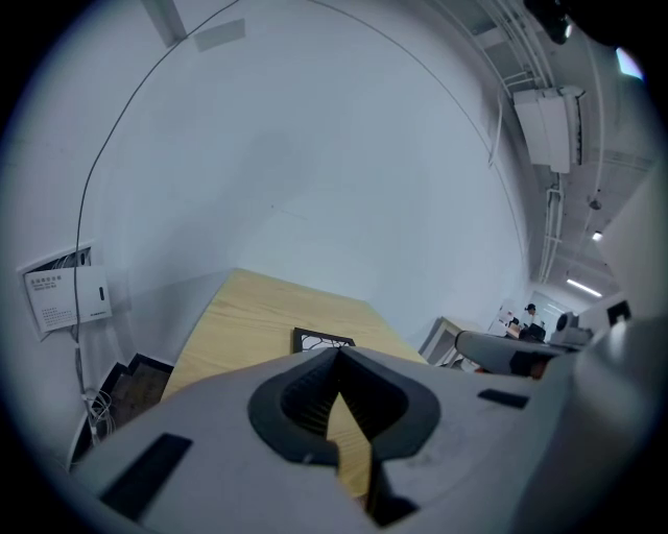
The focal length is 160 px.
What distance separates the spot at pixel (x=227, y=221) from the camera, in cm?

It's 45.5 cm away.

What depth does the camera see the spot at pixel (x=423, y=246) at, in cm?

Estimated at 77.7 cm.

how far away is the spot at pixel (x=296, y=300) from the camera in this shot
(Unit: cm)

Looks like 48.0 cm.

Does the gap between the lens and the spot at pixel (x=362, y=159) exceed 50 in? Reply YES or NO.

NO

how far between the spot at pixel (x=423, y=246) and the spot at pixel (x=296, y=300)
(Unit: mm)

They're about 697 mm apart.

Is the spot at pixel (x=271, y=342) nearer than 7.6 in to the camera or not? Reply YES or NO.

NO

